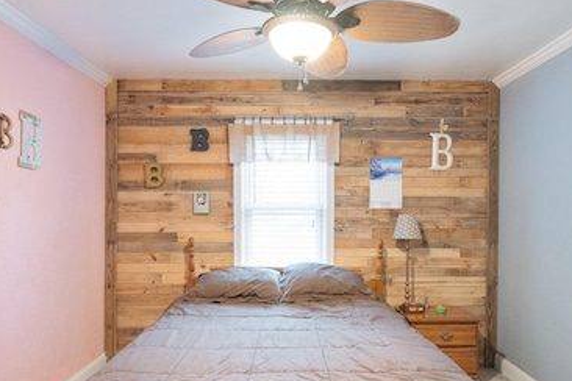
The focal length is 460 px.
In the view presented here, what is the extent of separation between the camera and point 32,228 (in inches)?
110

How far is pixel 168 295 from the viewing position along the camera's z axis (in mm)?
3762

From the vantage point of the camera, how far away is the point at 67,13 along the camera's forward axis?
2636mm

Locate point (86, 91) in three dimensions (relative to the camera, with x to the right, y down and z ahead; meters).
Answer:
(-1.50, -0.73, 3.55)

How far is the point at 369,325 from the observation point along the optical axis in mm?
2521

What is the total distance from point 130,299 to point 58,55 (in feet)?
6.27

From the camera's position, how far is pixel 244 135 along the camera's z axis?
3781mm

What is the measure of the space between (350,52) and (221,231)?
171cm

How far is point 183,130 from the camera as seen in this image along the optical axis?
384 cm

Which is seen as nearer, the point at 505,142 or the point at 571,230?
the point at 571,230

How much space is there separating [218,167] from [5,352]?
198cm

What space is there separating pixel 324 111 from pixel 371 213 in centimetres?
92

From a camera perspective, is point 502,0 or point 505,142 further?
point 505,142

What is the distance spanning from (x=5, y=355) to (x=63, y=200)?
109 cm

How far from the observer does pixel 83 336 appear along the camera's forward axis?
3.39 m

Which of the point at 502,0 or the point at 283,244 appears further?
the point at 283,244

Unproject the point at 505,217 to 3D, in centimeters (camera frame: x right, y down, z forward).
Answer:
(178, 23, 367)

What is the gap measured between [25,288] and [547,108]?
3.53 meters

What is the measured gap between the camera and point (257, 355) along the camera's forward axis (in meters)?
1.99

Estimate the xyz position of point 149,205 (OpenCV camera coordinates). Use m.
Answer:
(-1.13, 0.13, 3.81)

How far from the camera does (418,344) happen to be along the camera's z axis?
85.2 inches
